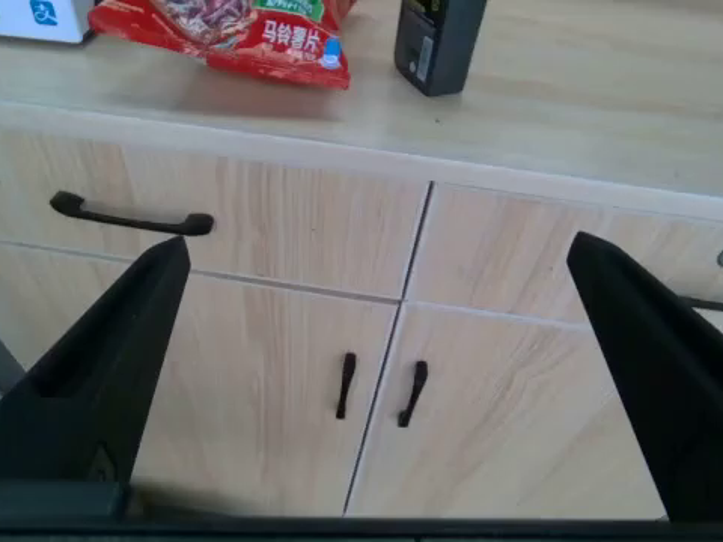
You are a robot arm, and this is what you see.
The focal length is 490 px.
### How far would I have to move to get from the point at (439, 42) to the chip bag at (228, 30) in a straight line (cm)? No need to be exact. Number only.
15

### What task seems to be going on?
Possibly opening a drawer or cabinet, or picking up an item from the counter.

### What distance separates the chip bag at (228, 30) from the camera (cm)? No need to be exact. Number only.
31

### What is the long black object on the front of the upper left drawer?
It is a drawer handle.

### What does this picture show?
A gripper's two black fingers are in front of a light wood cabinet with black handles, with a red snack bag and a dark container on its countertop.

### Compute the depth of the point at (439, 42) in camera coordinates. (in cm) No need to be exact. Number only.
35

